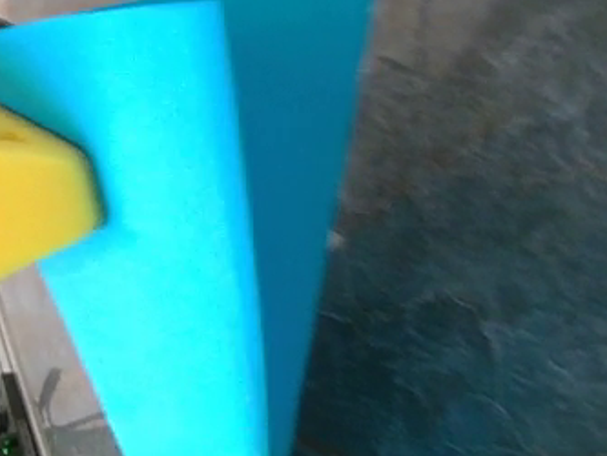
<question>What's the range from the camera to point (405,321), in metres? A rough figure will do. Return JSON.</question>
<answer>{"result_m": 0.14}</answer>
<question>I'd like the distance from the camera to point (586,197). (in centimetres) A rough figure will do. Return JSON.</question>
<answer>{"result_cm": 10}</answer>
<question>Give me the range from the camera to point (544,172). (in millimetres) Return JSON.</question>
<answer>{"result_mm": 111}</answer>
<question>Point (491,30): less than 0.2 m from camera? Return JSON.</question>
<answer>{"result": true}</answer>
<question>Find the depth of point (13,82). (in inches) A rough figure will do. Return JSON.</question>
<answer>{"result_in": 5}</answer>
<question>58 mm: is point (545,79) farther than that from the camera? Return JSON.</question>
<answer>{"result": true}</answer>
